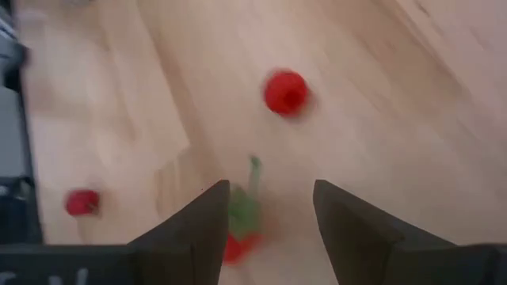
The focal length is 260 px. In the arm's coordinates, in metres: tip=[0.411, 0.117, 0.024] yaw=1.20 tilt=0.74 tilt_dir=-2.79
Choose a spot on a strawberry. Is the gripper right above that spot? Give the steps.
Strawberry: at (237, 237)
Going straight down, the gripper lands at: (303, 188)
Error right in the image: about -0.040 m
Error up in the image: about -0.029 m
Image right, in the arm's axes = (cos(yaw), sin(yaw)) = (cos(1.20), sin(1.20)) = (0.362, 0.932)
Image up, in the arm's axes = (-sin(yaw), cos(yaw)) = (-0.932, 0.362)
Move = error right * image right + error up * image up = -0.040 * (0.362, 0.932) + (-0.029) * (-0.932, 0.362) = (0.013, -0.048) m
Goal = tip + move = (0.411, 0.117) + (0.013, -0.048) = (0.424, 0.069) m
Distance to move = sqrt(0.013^2 + (-0.048)^2) = 0.050 m
Lined up (within 0.02 m)? 0.050 >= 0.02, so no
